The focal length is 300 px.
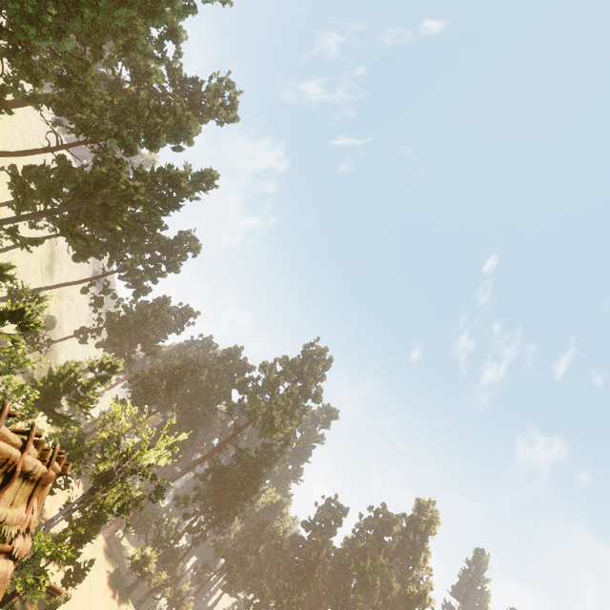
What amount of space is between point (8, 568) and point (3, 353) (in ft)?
38.3

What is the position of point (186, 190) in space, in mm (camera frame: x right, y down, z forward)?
(-17094, -16545, 43938)

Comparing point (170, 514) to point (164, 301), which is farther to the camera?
point (170, 514)

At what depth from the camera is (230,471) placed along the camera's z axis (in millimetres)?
58094

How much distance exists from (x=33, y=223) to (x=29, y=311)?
33.7 m

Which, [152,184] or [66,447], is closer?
[66,447]

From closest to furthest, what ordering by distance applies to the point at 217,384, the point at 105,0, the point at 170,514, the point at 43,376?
1. the point at 105,0
2. the point at 43,376
3. the point at 217,384
4. the point at 170,514

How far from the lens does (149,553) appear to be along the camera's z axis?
43.2 metres

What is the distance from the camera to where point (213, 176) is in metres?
47.4

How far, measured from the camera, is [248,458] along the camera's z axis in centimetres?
6022

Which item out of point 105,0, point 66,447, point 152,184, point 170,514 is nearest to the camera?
point 105,0

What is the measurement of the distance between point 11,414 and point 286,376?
61925 millimetres

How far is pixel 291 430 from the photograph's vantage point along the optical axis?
61.4m

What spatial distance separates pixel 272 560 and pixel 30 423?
6229 cm

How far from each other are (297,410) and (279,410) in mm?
6006

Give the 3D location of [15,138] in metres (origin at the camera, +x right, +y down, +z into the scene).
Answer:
(-57.85, -33.26, 61.00)

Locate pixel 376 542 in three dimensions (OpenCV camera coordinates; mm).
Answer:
(15016, 50290, 64500)

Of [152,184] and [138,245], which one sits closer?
[152,184]

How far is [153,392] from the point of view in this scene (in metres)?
52.5

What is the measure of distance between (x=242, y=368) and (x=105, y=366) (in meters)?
40.5

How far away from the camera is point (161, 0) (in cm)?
2184

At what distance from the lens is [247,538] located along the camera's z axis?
62.4 m

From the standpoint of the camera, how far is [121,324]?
54688mm
